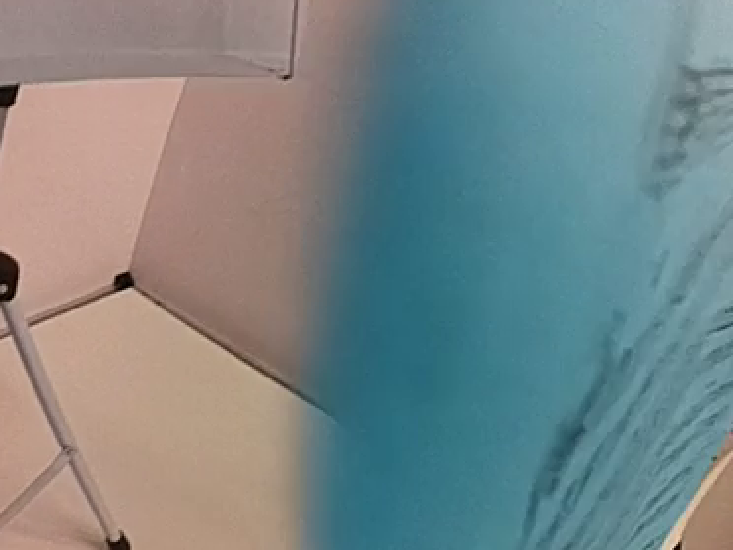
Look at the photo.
Prompt: Is the gap between the camera and the spot at x=89, y=24 smaller than 50 cm? Answer yes or no.
Response: Yes.

Prompt: Is the gap between the camera and the spot at x=73, y=276 smaller than 65 cm? Answer yes or no.
Response: No.

Prompt: Is the gap between the camera and the spot at x=221, y=509 smaller than 92 cm? Answer yes or no.
Response: Yes.

Prompt: Is the gap between the camera and the spot at x=213, y=298 smaller than 48 cm? Answer yes or no.
Response: No.

Prompt: Is the gap between the camera and the spot at x=138, y=379 smaller than 160 cm? Answer yes or no.
Response: Yes.

Prompt: Is the gap between the camera and the spot at x=221, y=271 smaller than 50 cm? Answer yes or no.
Response: No.

Prompt: Is the spot at x=196, y=442 less than 40 cm away from where the picture was taken? Answer yes or no.
Response: No.

